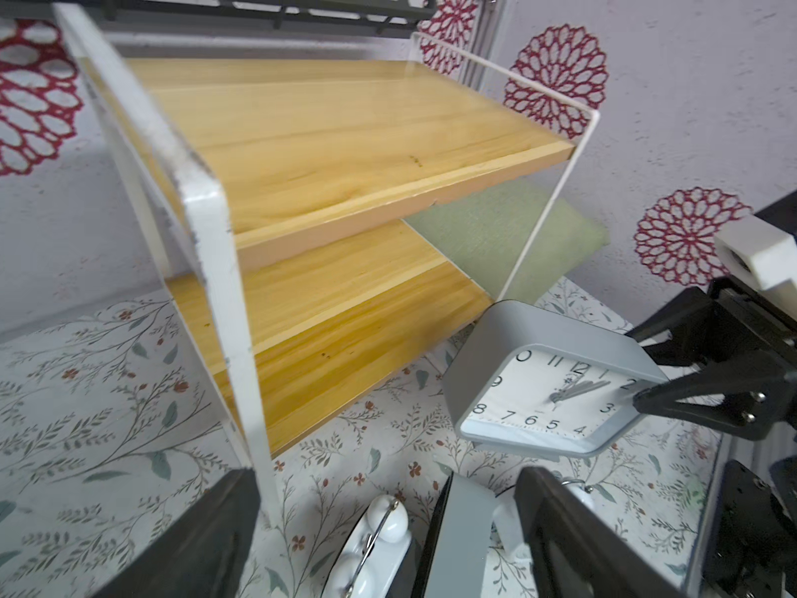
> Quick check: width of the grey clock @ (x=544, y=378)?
Looks like 0.153 m.
